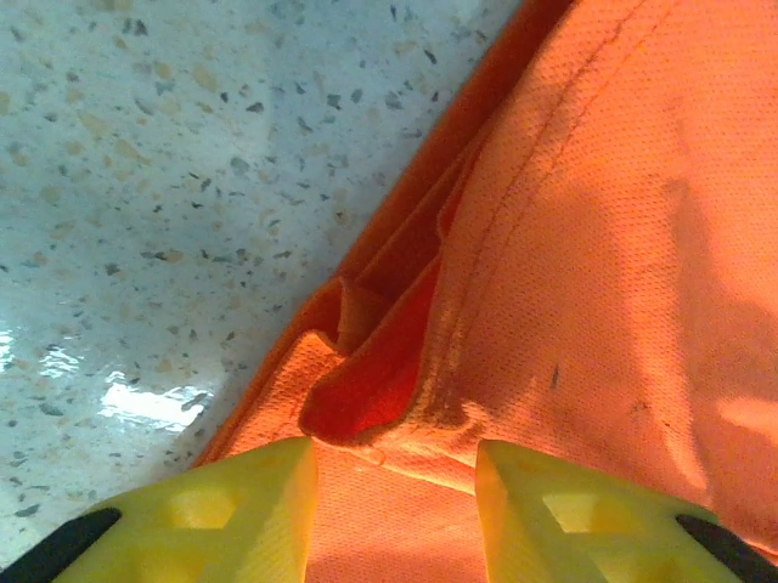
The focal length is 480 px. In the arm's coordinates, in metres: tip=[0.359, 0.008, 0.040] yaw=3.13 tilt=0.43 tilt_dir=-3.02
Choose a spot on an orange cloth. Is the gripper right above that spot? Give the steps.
Orange cloth: pixel (557, 290)
Going straight down, the gripper lands at: (379, 438)
Error right in the image ≈ 0.049 m
Error up in the image ≈ 0.023 m
Image right, in the arm's axes = (cos(yaw), sin(yaw)) = (cos(3.13), sin(3.13)) = (-1.000, 0.012)
Image up, in the arm's axes = (-sin(yaw), cos(yaw)) = (-0.012, -1.000)
Move = error right × image right + error up × image up = 0.049 × (-1.000, 0.012) + 0.023 × (-0.012, -1.000) = (-0.049, -0.022) m
New position = tip + move = (0.359, 0.008) + (-0.049, -0.022) = (0.310, -0.014) m
Length of the move = √((-0.049)² + (-0.022)²) = 0.054 m
Lined up (within 0.02 m)? 0.054 ≥ 0.02, so no
